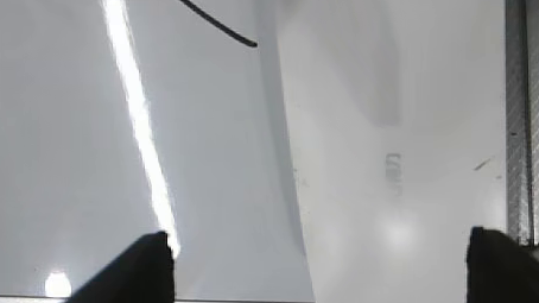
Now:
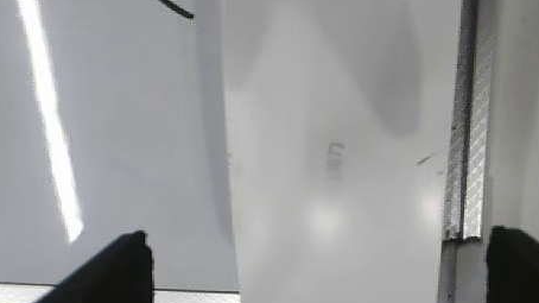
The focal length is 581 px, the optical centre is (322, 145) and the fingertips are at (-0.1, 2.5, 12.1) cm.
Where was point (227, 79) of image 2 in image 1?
[288, 99]
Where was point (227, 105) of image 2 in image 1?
[289, 123]
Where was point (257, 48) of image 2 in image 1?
[311, 68]
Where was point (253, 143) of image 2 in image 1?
[316, 157]
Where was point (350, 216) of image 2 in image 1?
[415, 224]
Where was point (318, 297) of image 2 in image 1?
out of view
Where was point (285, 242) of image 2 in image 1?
[358, 255]
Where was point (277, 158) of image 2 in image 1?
[339, 171]
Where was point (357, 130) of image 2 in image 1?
[413, 140]
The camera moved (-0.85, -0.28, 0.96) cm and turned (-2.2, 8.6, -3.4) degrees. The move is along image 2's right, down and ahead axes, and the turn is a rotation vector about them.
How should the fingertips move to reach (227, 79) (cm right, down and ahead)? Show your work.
In image 1: (288, 99)
Lens distortion: small
Corrected for the turn = (288, 99) rotated by (2.2, -8.6, 3.4) degrees = (202, 71)
Parallax in x = 202 - 227 = -25 px
Pixels from centre = 202 - 322 = -120 px
Depth = (focal length × move right - pixels from centre × move ahead) / parallax = (581 × (-0.85) - (-120) × 0.96) / (-25) = (-493.85 - (-115.2)) / (-25) = -378.65 / (-25) = 15.1 cm
Right of the camera = (x - centre x) × depth / focal length = (227 - 322) × 15.1 / 581 = -2.5 cm
Down from the camera = (y - centre y) × depth / focal length = (79 - 145) × 15.1 / 581 = -1.7 cm
Offset = (right, down, depth) - fingertips = (-2.5, -1.7, 15.1) - (-0.1, 2.5, 12.1) = (-2.4, -4.2, 3.0) cm
Between the fingers? no
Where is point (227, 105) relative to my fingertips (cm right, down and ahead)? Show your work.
In image 1: (289, 123)
Lens distortion: small
Corrected for the turn = (289, 123) rotated by (2.2, -8.6, 3.4) degrees = (202, 95)
Parallax in x = 202 - 227 = -25 px
Pixels from centre = 202 - 322 = -120 px
Depth = (focal length × move right - pixels from centre × move ahead) / parallax = (581 × (-0.85) - (-120) × 0.96) / (-25) = (-493.85 - (-115.2)) / (-25) = -378.65 / (-25) = 15.1 cm
Right of the camera = (x - centre x) × depth / focal length = (227 - 322) × 15.1 / 581 = -2.5 cm
Down from the camera = (y - centre y) × depth / focal length = (105 - 145) × 15.1 / 581 = -1.0 cm
Offset = (right, down, depth) - fingertips = (-2.5, -1.0, 15.1) - (-0.1, 2.5, 12.1) = (-2.4, -3.5, 3.0) cm
Between the fingers? no
